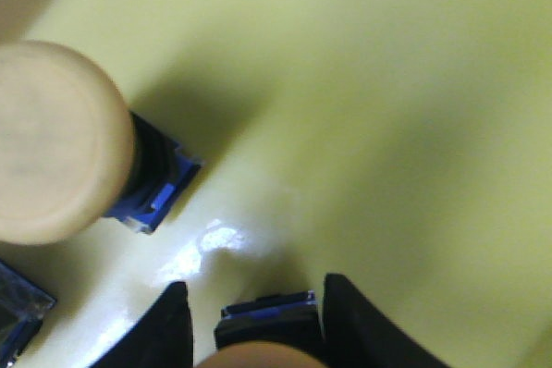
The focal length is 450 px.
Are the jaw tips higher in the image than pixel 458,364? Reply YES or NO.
YES

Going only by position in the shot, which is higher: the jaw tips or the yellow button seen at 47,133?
the yellow button seen at 47,133

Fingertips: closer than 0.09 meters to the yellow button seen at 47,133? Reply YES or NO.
YES

